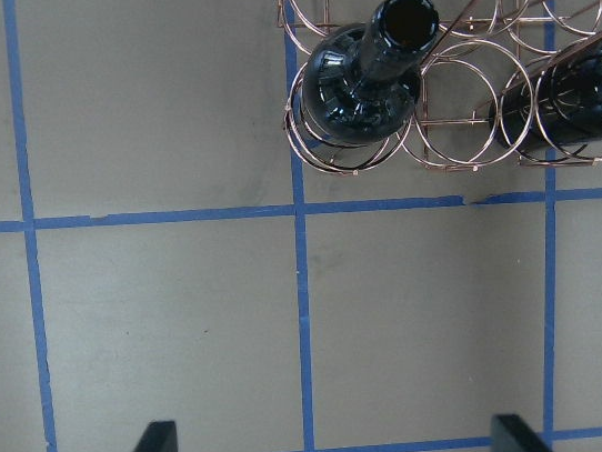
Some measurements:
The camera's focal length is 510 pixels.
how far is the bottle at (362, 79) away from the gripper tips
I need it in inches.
Approx. 7.3 in.

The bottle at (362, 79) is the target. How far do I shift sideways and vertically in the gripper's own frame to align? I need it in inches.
1.0 in right, 5.2 in up.

